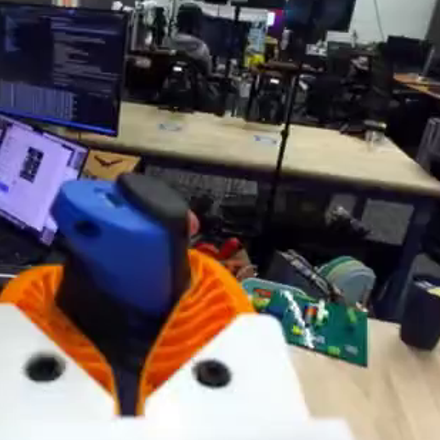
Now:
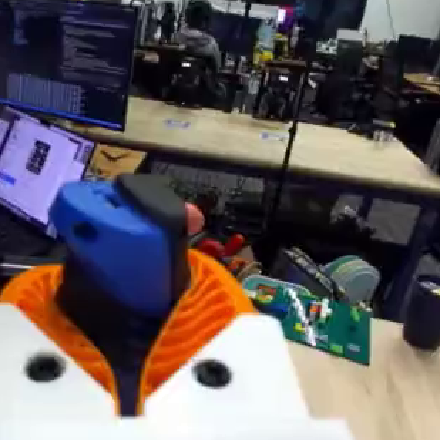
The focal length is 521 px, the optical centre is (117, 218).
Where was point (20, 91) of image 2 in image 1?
[12, 99]
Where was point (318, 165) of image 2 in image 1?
[310, 167]
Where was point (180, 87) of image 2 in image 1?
[172, 92]
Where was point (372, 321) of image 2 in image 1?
[369, 321]
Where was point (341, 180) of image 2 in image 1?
[333, 180]
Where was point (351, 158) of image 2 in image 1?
[343, 159]
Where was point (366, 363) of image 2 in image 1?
[364, 365]
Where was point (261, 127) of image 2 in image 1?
[253, 130]
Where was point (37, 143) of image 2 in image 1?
[30, 150]
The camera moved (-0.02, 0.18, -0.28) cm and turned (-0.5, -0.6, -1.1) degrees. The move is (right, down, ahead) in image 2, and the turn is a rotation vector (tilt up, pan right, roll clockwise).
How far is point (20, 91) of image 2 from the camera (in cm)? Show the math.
Same point in image 1: (12, 99)
Lens distortion: small
Without the rotation = (12, 99) rotated by (0.5, 0.6, 1.1) degrees = (20, 93)
Parallax in y = 93 - 91 = 2 px, too small to triangulate
Depth by eye ≈ 175.5 cm
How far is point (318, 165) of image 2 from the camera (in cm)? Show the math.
Same point in image 1: (310, 167)
Lens distortion: small
Without the rotation = (310, 167) rotated by (0.5, 0.6, 1.1) degrees = (317, 166)
Parallax in x = 317 - 318 = -1 px, too small to triangulate
Depth by eye ≈ 214.5 cm
